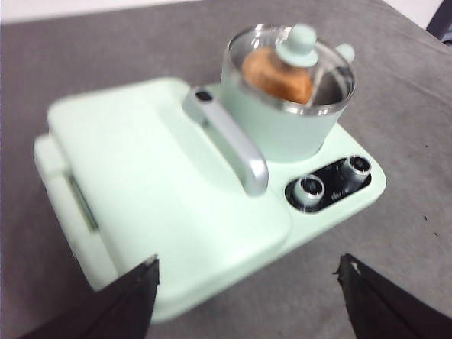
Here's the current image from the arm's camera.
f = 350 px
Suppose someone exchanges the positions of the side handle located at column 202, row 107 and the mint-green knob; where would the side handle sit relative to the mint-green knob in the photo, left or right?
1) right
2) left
1
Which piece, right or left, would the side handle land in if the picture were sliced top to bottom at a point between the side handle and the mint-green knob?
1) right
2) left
2
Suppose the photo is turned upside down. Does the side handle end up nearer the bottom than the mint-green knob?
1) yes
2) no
2
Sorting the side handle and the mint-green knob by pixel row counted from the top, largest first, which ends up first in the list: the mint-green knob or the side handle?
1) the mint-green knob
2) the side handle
2
